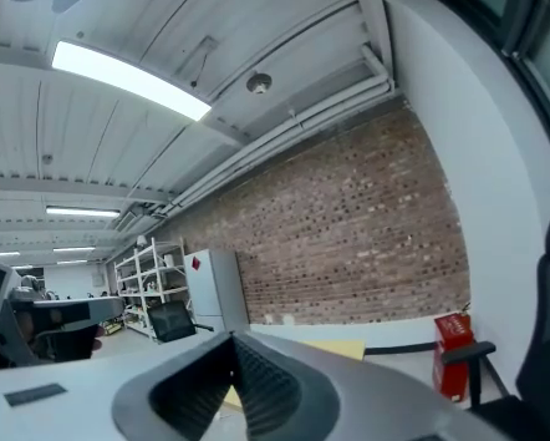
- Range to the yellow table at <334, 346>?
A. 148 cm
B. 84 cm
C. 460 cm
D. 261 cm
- B
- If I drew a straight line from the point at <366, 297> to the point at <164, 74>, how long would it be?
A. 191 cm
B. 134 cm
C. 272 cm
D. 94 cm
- C
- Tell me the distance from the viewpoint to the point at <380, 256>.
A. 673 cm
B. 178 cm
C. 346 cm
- B
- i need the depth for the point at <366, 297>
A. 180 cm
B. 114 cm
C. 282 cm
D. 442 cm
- A
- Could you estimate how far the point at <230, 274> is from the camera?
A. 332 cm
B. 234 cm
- B
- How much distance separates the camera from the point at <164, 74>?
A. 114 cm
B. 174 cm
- A
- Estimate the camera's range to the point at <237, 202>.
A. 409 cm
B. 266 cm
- B
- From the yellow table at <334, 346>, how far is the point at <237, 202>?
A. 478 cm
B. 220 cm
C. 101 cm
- B
